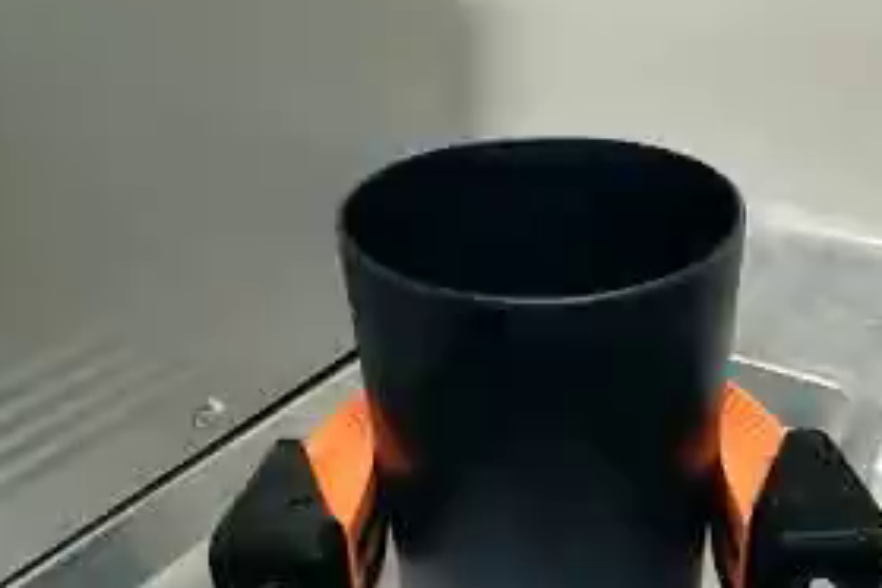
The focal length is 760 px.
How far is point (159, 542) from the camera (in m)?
0.29
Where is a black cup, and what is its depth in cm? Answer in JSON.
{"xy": [545, 267], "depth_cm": 17.3}
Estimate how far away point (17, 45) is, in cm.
21.3
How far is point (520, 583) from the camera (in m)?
0.14
